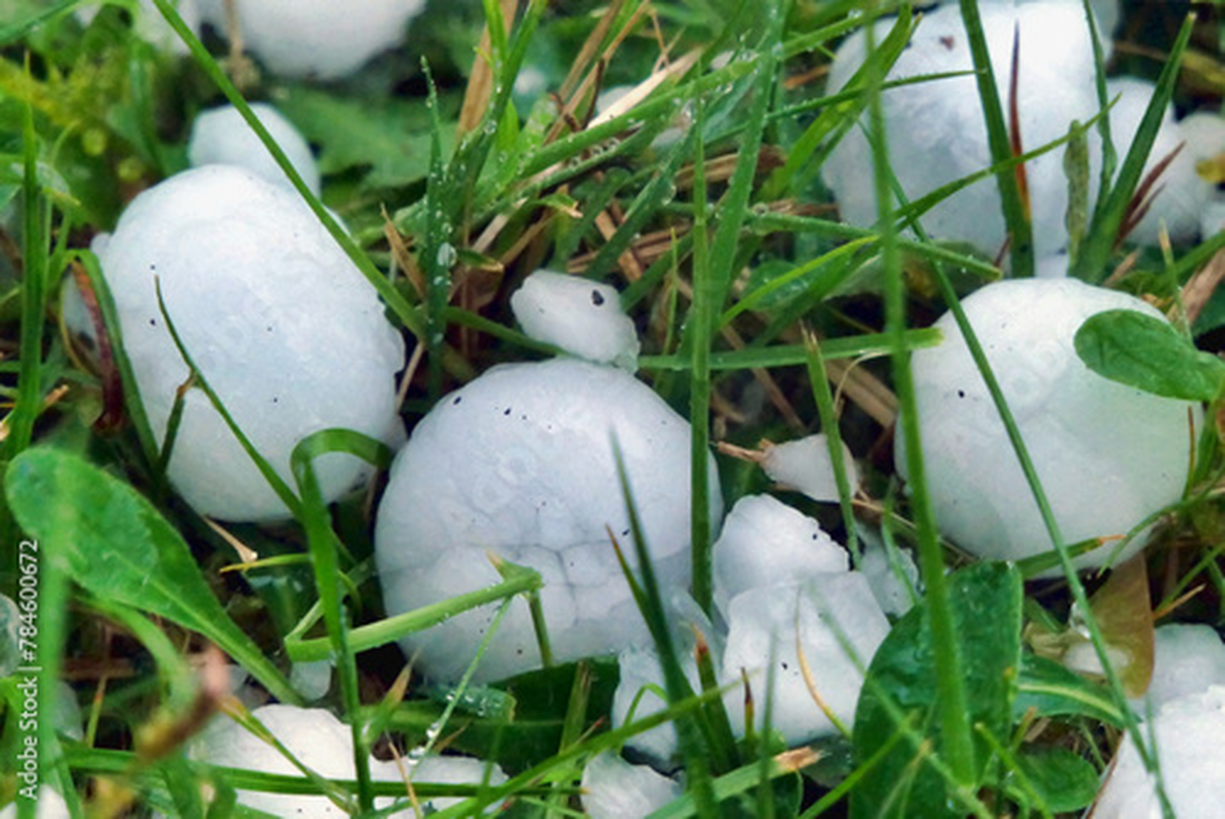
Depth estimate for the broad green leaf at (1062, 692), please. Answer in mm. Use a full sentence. Measured from the camera, the broad green leaf at (1062, 692) is 226 mm away.
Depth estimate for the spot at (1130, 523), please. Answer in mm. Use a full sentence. Measured from the camera, the spot at (1130, 523) is 241 mm away.
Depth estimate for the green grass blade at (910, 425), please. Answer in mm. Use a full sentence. Measured from the camera, the green grass blade at (910, 425) is 188 mm away.
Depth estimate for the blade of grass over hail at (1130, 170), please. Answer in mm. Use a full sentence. Measured from the camera, the blade of grass over hail at (1130, 170) is 254 mm away.
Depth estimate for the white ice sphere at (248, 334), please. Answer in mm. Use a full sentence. Measured from the camera, the white ice sphere at (248, 334) is 239 mm away.
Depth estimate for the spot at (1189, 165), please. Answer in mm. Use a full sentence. Measured from the camera, the spot at (1189, 165) is 278 mm away.
